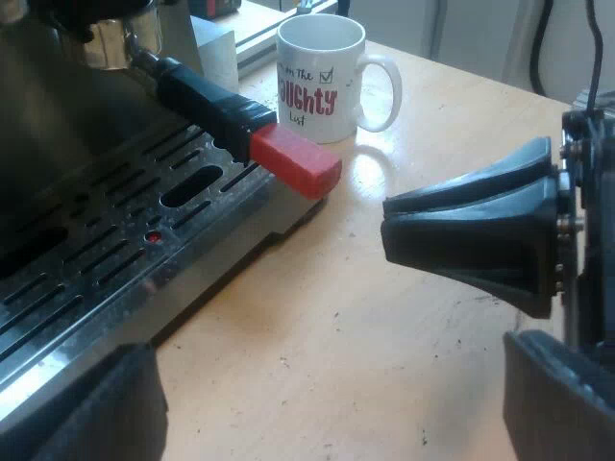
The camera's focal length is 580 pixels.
Please give distance of the spot at [477, 253] from the worktop at [317, 327]. Give it in cm. Answer in JSON. -> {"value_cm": 19.1}
How far is the mug at [322, 72] from me, looking through this camera? Give it in cm. Answer in JSON. -> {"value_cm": 51.1}
How far away from the viewer does the worktop at [317, 327] sit? Give it in cm. Answer in JSON. -> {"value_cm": 40.1}
Estimate the real-world distance between the mug at [322, 72] and the spot at [572, 300]. Give it in cm. Answer in JSON. -> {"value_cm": 36.4}
